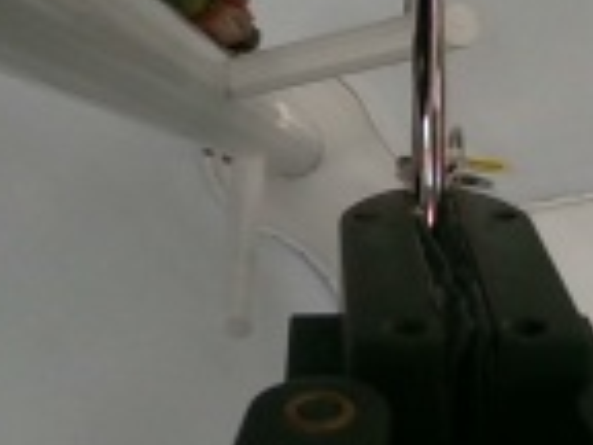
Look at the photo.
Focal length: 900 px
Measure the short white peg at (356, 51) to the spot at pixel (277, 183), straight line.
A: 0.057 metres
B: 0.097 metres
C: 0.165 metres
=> C
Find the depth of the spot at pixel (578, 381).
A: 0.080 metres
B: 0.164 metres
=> A
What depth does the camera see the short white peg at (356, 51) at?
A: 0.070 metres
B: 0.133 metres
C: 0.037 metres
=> B
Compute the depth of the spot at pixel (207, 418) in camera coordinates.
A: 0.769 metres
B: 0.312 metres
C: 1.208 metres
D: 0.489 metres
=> B
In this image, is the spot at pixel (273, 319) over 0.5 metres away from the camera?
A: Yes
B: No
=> B
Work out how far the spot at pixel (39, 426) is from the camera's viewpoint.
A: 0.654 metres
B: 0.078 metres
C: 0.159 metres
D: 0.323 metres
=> D
